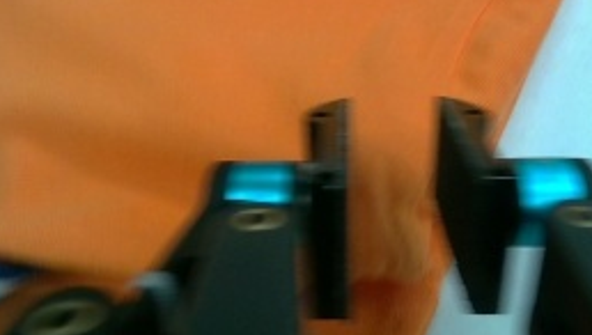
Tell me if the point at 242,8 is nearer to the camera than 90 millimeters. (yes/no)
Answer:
No.
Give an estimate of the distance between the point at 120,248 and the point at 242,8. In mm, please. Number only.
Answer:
90
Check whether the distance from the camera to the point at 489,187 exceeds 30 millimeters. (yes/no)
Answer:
Yes.
